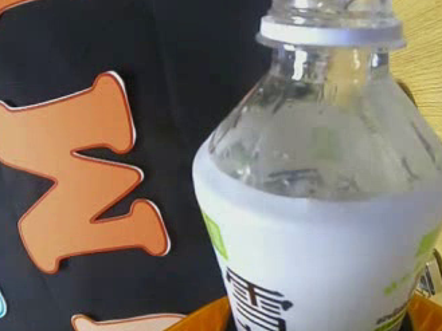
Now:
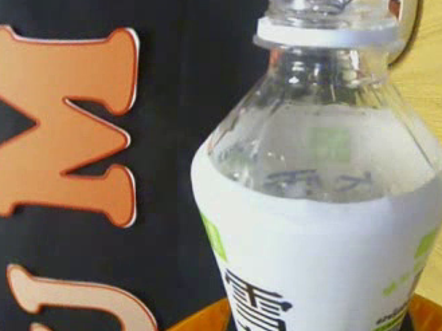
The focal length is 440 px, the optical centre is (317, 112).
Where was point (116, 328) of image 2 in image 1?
out of view
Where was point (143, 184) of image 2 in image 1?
[168, 212]
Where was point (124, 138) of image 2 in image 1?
[137, 173]
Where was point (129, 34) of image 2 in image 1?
[112, 76]
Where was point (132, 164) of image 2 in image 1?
[152, 195]
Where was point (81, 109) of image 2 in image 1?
[89, 157]
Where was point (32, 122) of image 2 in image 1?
[50, 181]
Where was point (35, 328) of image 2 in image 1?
out of view
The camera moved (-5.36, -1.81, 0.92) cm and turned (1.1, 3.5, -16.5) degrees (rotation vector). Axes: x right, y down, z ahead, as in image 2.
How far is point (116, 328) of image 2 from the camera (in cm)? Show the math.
Same point in image 1: out of view, so can't triangulate
Depth ≈ 65.8 cm
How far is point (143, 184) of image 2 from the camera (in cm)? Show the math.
Same point in image 1: (168, 212)
Lens distortion: too large to triangulate
Depth ≈ 68.0 cm
